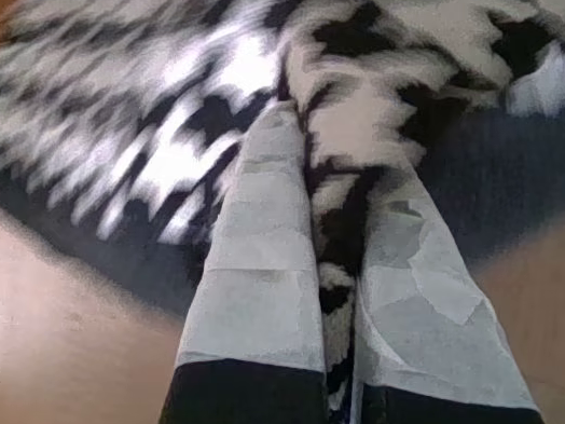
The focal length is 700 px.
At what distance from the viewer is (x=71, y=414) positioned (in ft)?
2.87

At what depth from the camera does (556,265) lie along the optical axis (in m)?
0.52

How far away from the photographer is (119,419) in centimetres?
82.2

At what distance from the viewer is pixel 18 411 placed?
95.2 cm

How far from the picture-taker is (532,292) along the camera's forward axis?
0.53 meters

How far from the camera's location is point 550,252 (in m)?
0.52

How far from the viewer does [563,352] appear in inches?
20.26
